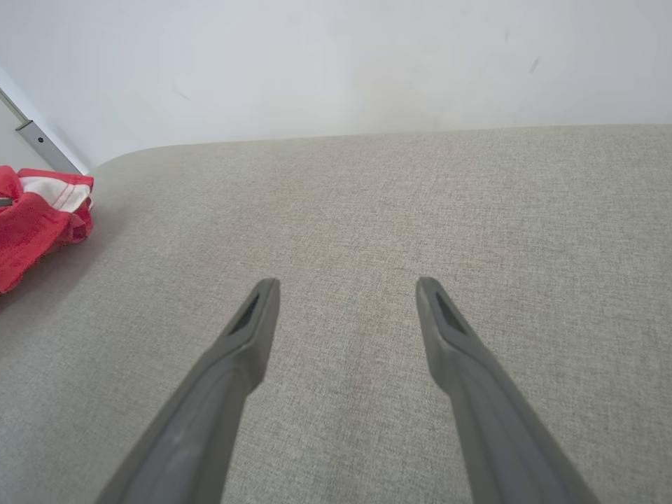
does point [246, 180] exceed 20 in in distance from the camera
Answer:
No.
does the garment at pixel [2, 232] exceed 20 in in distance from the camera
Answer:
No.
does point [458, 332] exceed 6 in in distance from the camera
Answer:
No.
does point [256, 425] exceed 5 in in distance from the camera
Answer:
Yes.
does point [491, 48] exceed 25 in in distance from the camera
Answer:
No.
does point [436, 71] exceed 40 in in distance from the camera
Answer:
No.
